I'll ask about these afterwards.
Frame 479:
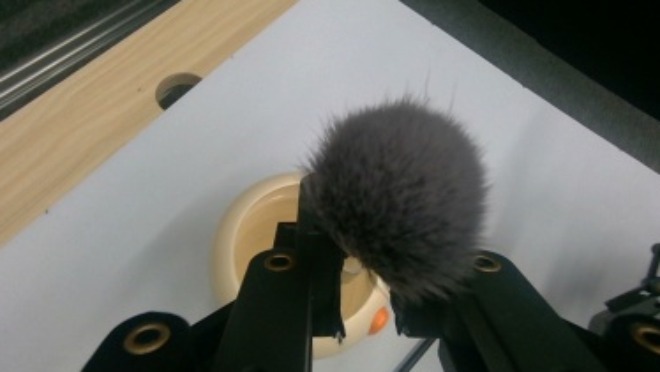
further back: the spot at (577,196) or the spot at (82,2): the spot at (82,2)
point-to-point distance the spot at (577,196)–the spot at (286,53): 12.7 inches
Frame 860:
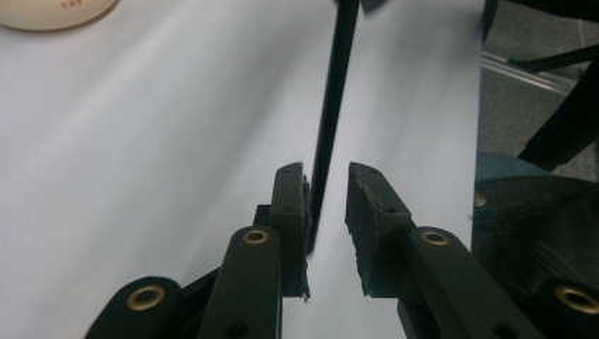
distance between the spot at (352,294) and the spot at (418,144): 4.3 inches
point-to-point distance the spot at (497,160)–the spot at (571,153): 7.7 inches
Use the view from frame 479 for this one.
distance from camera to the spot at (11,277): 9.9 inches
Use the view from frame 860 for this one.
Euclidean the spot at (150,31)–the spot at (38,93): 3.3 inches
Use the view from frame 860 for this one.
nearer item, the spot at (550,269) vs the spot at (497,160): the spot at (550,269)
